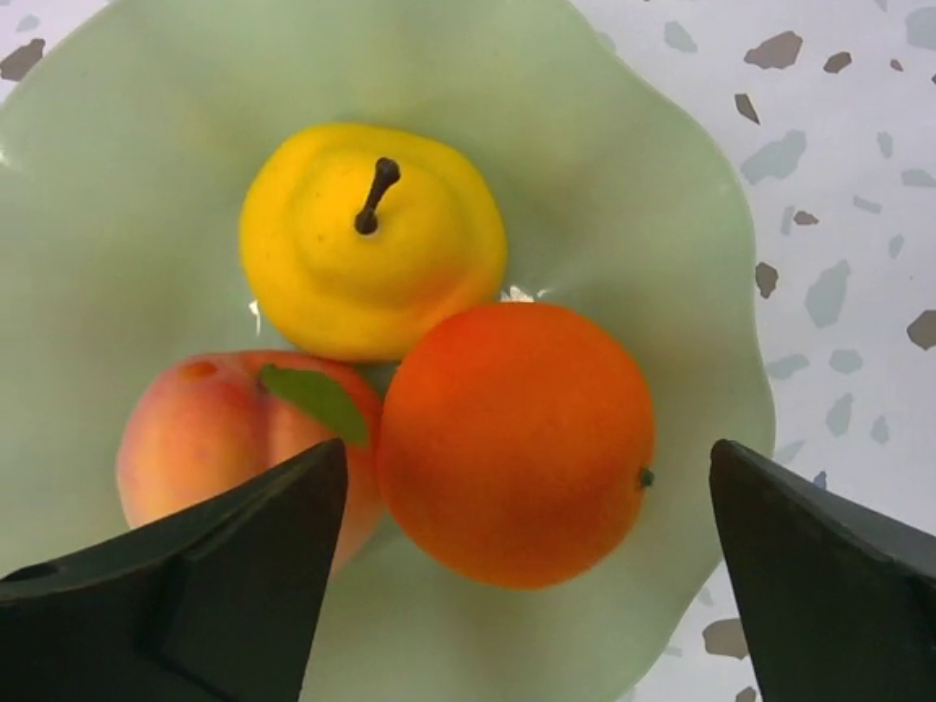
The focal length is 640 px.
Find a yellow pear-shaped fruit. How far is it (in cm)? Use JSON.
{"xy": [371, 241], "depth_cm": 15.3}
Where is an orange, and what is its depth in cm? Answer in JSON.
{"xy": [512, 444], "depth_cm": 14.8}
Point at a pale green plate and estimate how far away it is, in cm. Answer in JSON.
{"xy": [658, 176], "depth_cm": 17.1}
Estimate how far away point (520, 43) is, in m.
0.167
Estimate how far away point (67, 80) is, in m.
0.164
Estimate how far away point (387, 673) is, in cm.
19.2
